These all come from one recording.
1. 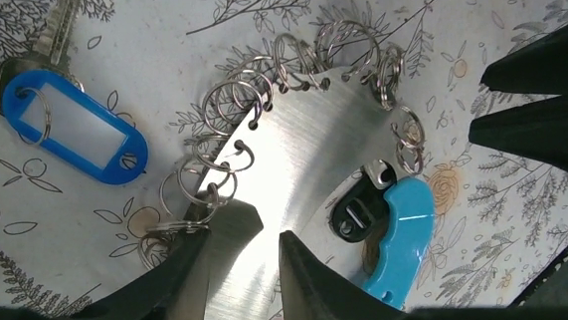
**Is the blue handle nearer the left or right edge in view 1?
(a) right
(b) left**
(a)

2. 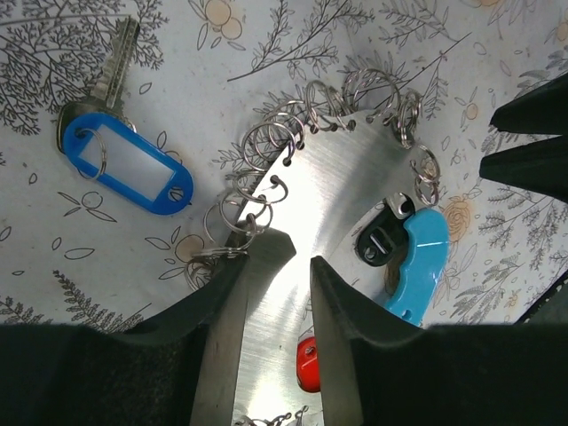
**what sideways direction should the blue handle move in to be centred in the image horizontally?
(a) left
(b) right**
(a)

